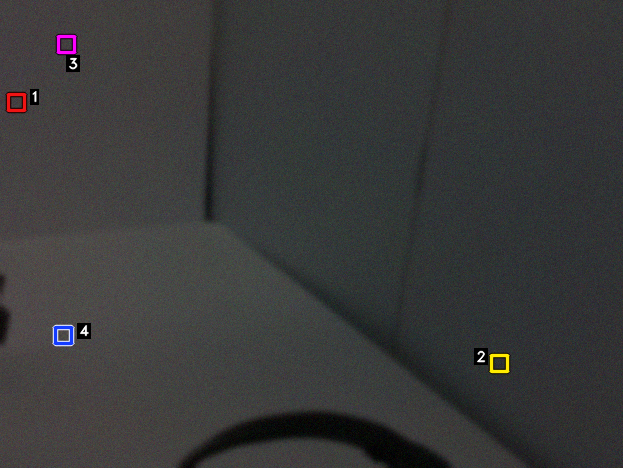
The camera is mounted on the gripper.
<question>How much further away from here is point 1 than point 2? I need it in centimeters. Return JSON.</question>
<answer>{"answer_cm": 19.4}</answer>
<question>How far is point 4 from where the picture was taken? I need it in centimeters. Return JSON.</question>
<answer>{"answer_cm": 53.7}</answer>
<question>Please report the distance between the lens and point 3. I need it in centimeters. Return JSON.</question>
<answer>{"answer_cm": 67.8}</answer>
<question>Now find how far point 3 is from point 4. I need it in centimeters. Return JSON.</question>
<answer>{"answer_cm": 34.4}</answer>
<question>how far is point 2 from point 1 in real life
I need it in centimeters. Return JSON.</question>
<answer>{"answer_cm": 58.2}</answer>
